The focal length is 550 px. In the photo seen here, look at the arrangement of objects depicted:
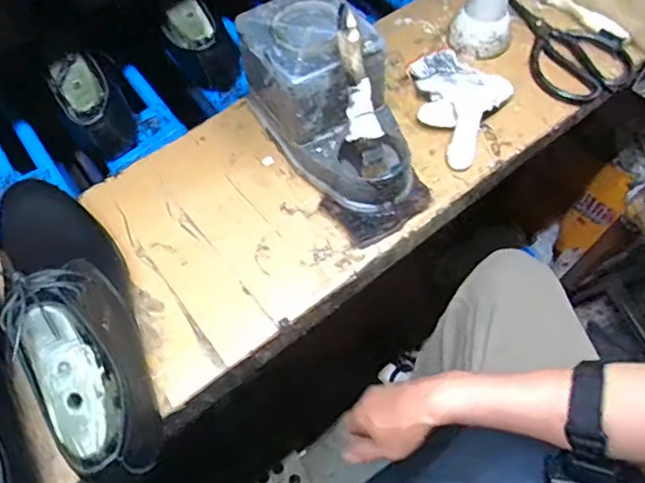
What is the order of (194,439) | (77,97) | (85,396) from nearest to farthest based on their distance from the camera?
(85,396) → (77,97) → (194,439)

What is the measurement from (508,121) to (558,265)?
741 mm

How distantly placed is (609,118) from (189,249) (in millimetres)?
798

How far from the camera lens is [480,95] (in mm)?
559

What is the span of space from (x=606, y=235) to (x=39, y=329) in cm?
107.9

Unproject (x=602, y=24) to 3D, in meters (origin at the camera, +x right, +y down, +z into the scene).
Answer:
(0.310, -0.244, 0.621)

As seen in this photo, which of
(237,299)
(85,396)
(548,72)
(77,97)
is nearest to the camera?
(85,396)

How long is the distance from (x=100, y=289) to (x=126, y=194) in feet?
0.448

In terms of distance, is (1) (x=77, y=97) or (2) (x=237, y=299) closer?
(2) (x=237, y=299)

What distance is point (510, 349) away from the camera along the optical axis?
633 mm

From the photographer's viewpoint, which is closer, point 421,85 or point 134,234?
point 134,234

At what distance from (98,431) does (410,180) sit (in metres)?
0.331

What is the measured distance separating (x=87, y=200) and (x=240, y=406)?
0.589 metres

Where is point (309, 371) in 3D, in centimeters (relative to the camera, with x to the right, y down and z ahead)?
(-2.9, 24.5, 106.9)

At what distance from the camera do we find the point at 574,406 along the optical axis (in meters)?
0.422

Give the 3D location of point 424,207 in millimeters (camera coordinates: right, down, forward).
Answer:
(93, -33, 516)

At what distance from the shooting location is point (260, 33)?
18.83 inches

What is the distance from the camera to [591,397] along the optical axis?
41.9 centimetres

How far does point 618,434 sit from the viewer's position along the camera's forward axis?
0.407 metres

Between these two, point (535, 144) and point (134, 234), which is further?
point (535, 144)

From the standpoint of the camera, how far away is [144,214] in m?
0.529

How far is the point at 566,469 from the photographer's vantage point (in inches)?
17.73

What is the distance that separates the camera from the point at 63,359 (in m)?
0.373
